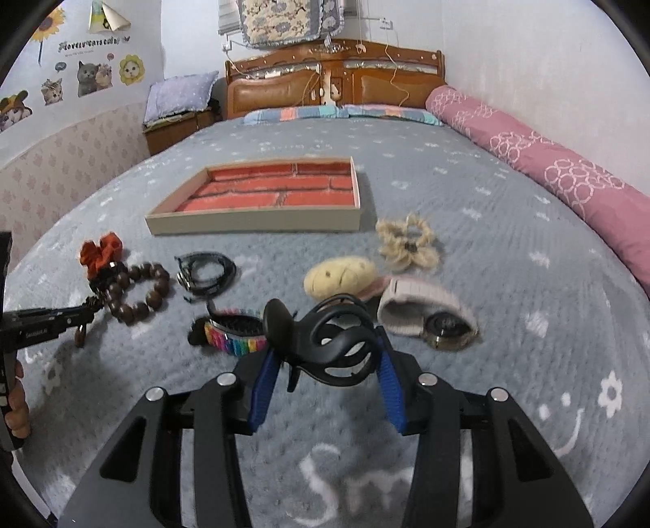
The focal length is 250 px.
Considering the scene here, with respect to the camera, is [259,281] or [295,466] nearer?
[295,466]

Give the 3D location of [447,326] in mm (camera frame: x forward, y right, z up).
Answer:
(182, 98, -48)

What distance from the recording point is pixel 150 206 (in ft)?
1.42

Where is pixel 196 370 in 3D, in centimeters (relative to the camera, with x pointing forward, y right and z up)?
(16.6, -10.2, -8.2)

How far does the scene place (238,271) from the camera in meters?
0.26

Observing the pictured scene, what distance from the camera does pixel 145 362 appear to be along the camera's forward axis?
0.17 metres

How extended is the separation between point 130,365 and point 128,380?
17 millimetres

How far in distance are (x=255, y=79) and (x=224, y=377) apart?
2.23 metres

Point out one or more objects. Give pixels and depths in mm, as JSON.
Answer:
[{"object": "bed", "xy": [507, 259], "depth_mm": 256}]

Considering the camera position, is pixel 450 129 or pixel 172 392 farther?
pixel 450 129

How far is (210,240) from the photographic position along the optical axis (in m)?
0.32

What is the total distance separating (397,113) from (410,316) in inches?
61.09

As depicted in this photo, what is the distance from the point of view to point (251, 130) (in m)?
1.15

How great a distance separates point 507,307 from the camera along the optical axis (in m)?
0.20

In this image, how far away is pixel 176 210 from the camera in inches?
15.58

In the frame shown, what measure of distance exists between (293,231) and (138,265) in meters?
0.23

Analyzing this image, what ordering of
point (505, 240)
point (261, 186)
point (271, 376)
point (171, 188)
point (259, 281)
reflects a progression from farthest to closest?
point (171, 188) > point (261, 186) > point (505, 240) > point (259, 281) > point (271, 376)

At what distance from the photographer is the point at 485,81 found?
93.0 centimetres
